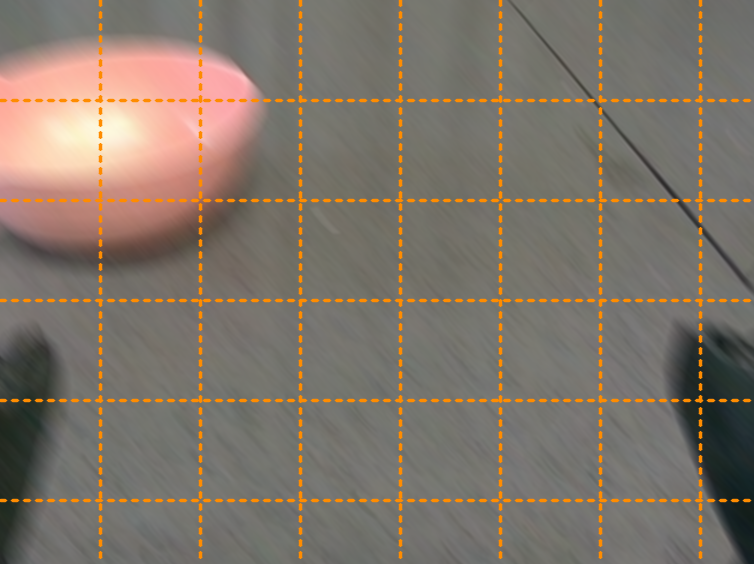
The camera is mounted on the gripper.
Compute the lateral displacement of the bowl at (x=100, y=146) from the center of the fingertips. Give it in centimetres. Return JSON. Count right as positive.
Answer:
{"right_cm": -10.1}
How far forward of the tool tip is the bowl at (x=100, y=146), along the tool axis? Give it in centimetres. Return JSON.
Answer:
{"value_cm": 27.1}
